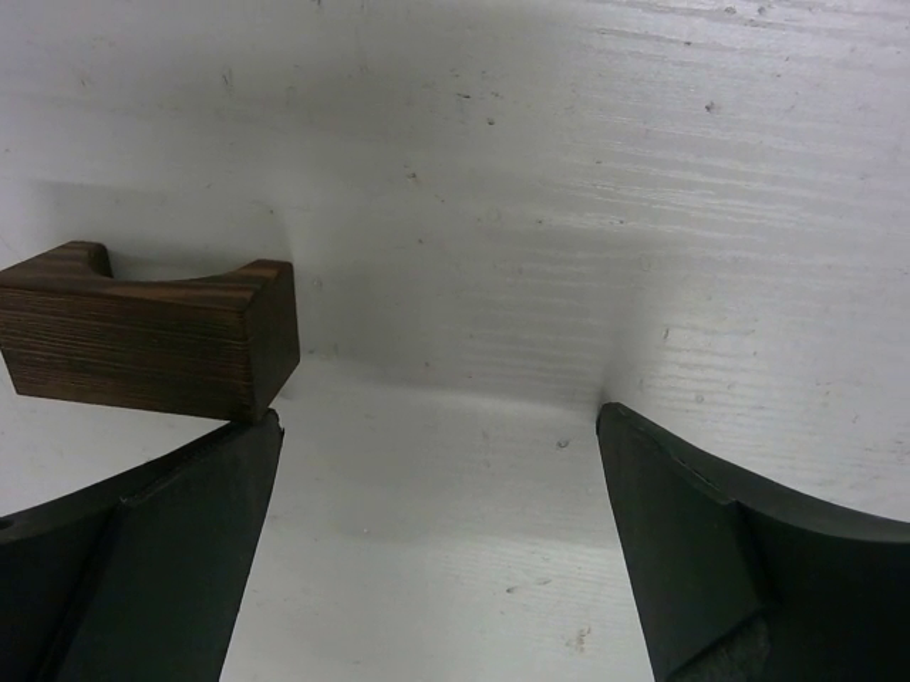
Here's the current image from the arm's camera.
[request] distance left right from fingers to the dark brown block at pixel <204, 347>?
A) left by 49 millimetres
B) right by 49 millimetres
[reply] A
